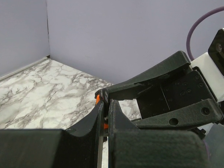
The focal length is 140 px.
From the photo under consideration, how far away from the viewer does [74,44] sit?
2.628 ft

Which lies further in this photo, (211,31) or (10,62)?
(10,62)

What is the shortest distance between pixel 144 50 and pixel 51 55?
1.902ft

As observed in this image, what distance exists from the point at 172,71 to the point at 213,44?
5.2 cm

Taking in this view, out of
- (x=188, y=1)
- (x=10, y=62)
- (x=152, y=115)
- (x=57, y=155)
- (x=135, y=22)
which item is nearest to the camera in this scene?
(x=57, y=155)

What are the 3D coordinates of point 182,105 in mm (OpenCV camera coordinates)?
(88, 26, 176)

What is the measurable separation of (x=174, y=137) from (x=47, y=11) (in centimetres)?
90.3

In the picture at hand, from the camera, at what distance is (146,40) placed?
643mm

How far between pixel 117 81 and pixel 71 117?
0.355 meters

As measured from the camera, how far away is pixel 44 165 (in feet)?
0.093

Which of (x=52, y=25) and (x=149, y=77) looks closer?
(x=149, y=77)

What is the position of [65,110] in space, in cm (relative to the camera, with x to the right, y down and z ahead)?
(-18.2, 10.2, 56.5)

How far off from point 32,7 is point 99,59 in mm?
391

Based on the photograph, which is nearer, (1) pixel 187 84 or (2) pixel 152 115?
(1) pixel 187 84

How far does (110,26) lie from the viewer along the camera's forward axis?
26.65 inches

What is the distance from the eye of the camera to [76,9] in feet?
2.288

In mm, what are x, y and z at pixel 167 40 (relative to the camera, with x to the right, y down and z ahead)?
(238, -187, 610)

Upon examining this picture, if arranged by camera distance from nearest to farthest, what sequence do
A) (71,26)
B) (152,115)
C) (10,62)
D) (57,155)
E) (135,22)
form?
1. (57,155)
2. (152,115)
3. (135,22)
4. (10,62)
5. (71,26)

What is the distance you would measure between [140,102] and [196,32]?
49.9 centimetres

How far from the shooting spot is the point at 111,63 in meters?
0.770

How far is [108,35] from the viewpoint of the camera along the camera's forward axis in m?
0.701

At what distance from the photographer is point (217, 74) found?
16.1cm

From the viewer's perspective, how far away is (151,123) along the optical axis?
0.157 meters
